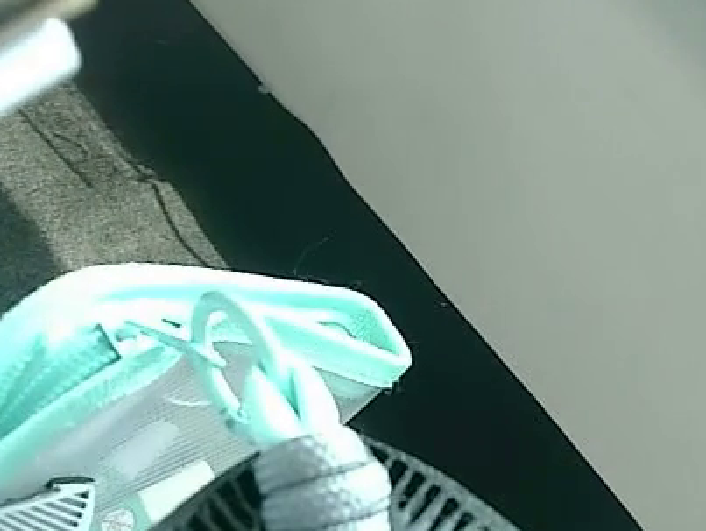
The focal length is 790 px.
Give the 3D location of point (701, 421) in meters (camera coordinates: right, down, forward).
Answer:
(0.173, 0.077, 0.381)

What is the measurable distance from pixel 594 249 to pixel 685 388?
8.2 cm

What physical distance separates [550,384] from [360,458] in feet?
1.15

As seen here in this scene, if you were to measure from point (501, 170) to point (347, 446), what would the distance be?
30.8 cm

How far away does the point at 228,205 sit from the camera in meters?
0.46

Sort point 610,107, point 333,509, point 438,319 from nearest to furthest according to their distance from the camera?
point 333,509 < point 610,107 < point 438,319

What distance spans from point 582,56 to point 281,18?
7.50 inches

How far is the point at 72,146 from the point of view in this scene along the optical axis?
441 millimetres

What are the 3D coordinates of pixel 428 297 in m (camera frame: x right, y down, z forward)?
(0.046, 0.019, 0.484)

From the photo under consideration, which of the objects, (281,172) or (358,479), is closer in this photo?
(358,479)

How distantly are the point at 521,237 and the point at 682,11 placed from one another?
5.36 inches

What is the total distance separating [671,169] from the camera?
1.110 ft

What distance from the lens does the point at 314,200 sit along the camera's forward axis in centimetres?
48.7

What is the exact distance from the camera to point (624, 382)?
0.40 metres

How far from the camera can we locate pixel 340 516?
103mm

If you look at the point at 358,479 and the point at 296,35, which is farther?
the point at 296,35

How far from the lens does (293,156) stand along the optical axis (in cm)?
49.7

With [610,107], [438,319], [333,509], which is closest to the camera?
[333,509]

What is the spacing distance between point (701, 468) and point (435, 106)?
0.760ft

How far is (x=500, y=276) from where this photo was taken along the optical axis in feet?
1.41

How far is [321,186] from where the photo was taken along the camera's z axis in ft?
1.63

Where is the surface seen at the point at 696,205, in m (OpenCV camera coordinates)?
(0.149, -0.026, 0.338)

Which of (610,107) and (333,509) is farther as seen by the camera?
(610,107)
